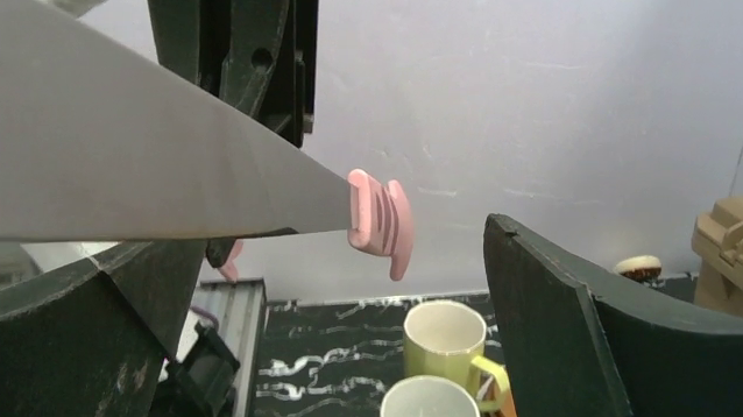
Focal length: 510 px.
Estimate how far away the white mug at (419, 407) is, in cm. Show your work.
Actual size ≈ 8.5 cm
Edge pixels: (381, 407), (478, 407)
Size in pixels = 478 − 381 = 97 px
Distance = focal length × actual size ÷ size in pixels = 510 × 8.5 ÷ 97 = 44.7 cm
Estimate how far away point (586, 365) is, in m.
0.083
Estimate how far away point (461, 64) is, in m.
0.671
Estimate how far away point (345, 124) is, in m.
0.686
